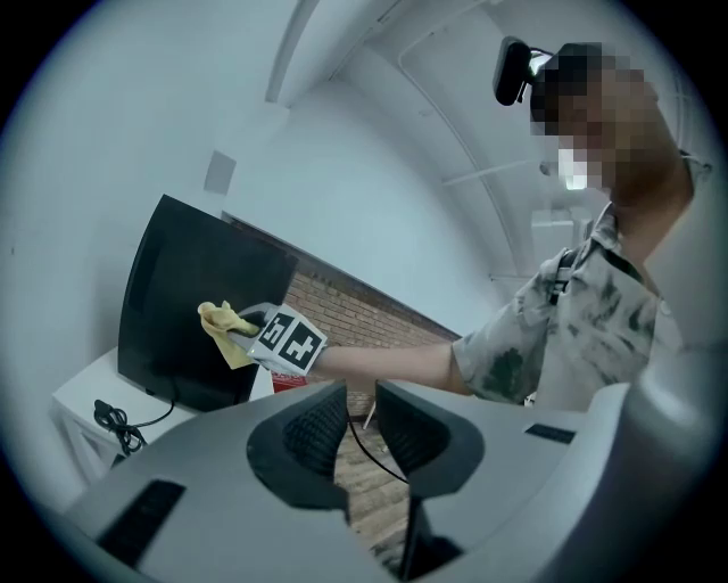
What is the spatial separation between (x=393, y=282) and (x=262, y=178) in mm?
1339

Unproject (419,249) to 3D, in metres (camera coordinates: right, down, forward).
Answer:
(0.592, -0.454, 1.760)

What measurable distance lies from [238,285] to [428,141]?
2.309 m

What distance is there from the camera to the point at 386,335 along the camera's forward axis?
5.881 ft

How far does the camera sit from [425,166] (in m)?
1.712

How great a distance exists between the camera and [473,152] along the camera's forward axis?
1423 millimetres

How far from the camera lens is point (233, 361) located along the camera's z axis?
11.25 inches

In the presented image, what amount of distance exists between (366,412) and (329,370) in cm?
206.9

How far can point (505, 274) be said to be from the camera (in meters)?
2.994

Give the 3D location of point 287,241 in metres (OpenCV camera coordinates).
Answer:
(-0.502, -0.329, 1.041)

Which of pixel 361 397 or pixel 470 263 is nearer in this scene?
pixel 361 397

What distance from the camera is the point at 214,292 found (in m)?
0.309

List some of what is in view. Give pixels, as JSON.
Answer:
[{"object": "fridge", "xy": [188, 296]}]

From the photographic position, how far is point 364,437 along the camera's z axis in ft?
5.174

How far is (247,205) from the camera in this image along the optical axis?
864 mm

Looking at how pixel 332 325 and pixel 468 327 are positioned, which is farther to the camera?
pixel 468 327

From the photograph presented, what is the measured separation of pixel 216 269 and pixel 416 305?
1.802 m

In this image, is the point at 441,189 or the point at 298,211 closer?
the point at 298,211
